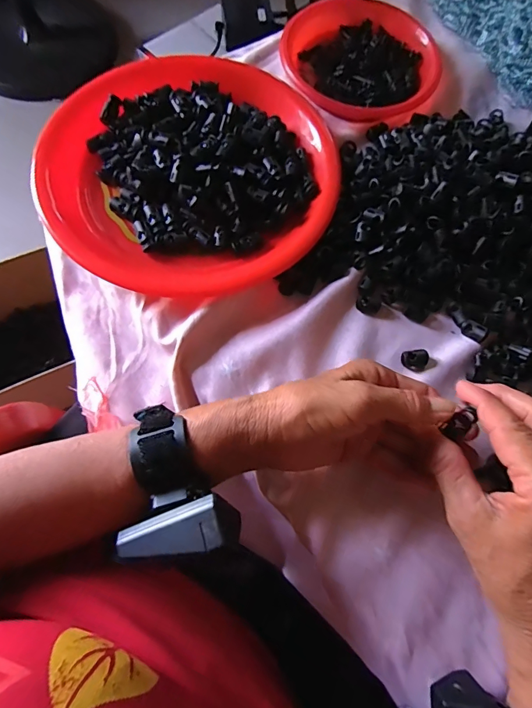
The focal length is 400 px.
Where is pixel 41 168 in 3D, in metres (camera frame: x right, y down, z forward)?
(-0.192, -0.158, 0.350)

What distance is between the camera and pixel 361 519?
0.930ft

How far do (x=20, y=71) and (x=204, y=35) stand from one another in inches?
27.68

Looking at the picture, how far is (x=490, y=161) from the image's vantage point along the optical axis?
1.174ft

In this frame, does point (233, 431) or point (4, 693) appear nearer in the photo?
point (4, 693)

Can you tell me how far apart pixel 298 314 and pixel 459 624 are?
0.807 feet

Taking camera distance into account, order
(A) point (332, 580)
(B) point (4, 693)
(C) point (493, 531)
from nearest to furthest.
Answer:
1. (B) point (4, 693)
2. (C) point (493, 531)
3. (A) point (332, 580)

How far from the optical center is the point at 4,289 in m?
0.757

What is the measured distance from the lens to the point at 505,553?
8.51 inches

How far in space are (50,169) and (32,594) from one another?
0.327 meters

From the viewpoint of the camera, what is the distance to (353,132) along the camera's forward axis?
1.325 feet

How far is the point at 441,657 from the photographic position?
0.853 ft

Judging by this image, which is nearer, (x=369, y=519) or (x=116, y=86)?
(x=369, y=519)

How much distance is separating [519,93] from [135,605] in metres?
0.584

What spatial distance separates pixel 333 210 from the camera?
0.355 metres

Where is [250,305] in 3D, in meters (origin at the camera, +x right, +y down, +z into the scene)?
(-0.013, -0.040, 0.338)

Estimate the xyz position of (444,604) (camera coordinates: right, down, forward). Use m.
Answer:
(0.121, 0.170, 0.270)

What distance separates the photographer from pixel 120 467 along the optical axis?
248 mm

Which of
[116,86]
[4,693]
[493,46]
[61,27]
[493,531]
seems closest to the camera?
[4,693]

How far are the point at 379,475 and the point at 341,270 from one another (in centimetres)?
17.2

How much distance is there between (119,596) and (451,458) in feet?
0.719

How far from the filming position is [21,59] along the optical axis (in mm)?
1066

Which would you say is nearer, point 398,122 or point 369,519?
point 369,519
